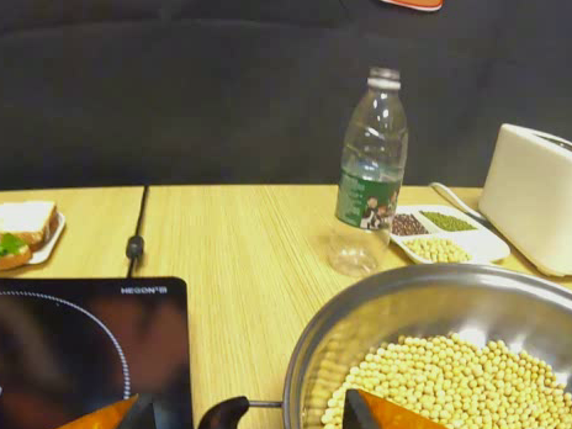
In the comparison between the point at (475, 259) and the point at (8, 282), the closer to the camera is the point at (8, 282).
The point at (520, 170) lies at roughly 45.4 cm from the camera.
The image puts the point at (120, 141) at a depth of 61.5 cm.
